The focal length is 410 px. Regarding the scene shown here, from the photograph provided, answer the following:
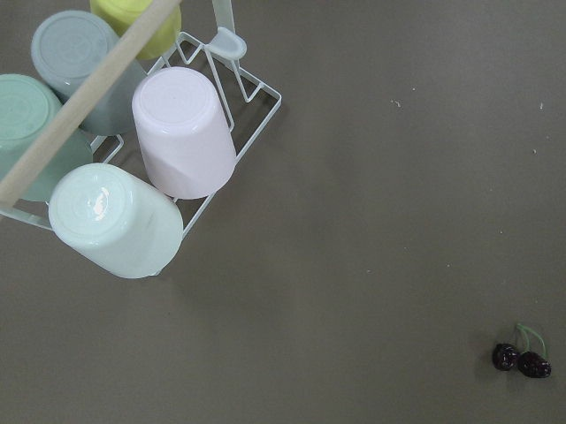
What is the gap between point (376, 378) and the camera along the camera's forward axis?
401mm

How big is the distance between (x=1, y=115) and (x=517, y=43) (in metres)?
0.515

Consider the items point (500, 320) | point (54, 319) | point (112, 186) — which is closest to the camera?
point (112, 186)

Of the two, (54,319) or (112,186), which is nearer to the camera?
(112,186)

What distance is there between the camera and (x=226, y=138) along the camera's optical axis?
310 millimetres

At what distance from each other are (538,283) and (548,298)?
19 millimetres

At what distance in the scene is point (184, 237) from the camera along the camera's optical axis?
1.350ft

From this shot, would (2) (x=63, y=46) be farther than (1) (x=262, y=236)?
No

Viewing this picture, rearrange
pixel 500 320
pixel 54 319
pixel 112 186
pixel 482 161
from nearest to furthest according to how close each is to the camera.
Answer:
pixel 112 186
pixel 54 319
pixel 500 320
pixel 482 161

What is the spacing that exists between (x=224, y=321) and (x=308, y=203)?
0.474 feet

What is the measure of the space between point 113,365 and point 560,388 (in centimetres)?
44.0

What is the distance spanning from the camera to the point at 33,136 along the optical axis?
260 mm

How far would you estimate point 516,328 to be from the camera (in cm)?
41.8

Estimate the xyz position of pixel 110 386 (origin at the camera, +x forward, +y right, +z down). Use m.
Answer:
(0.385, -0.162, 0.162)

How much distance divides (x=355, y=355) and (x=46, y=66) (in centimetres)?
35.3

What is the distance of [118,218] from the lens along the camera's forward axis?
253 mm

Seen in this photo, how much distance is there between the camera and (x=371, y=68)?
0.456 meters

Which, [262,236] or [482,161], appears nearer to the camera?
[262,236]

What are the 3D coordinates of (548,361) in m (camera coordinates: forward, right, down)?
(0.414, 0.268, 0.149)

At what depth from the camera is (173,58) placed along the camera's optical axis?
1.452 ft

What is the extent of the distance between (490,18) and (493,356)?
1.234 ft

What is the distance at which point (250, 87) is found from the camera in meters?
0.443

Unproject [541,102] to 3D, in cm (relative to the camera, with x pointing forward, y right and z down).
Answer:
(46.2, 29.1, -12.7)
